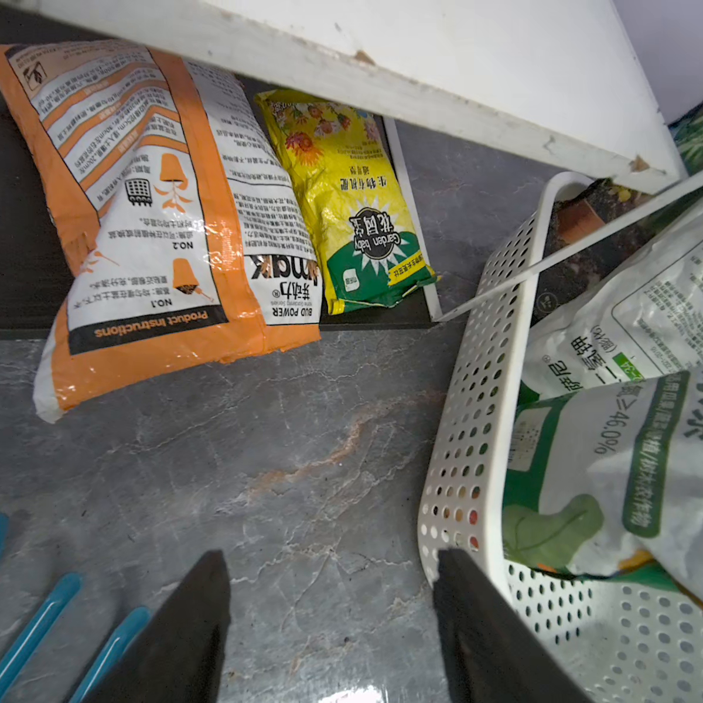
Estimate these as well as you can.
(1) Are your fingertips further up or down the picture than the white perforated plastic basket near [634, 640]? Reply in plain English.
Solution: The fingertips are further up in the picture.
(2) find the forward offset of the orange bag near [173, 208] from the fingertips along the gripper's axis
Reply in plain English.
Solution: About 11.1 centimetres along the axis.
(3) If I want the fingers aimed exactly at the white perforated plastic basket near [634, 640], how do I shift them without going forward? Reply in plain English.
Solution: Shift 22.5 centimetres to the right and 22.3 centimetres down.
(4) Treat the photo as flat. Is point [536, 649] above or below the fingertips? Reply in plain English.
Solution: In the photo, point [536, 649] is below the fingertips.
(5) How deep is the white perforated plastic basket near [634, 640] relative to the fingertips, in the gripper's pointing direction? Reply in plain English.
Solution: 10.5 centimetres in the pointing direction.
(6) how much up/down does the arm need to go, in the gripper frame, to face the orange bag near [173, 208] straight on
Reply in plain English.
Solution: Should be 6.2 centimetres up.
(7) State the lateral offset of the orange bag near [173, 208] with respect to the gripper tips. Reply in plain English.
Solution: 6.5 centimetres to the left or so.
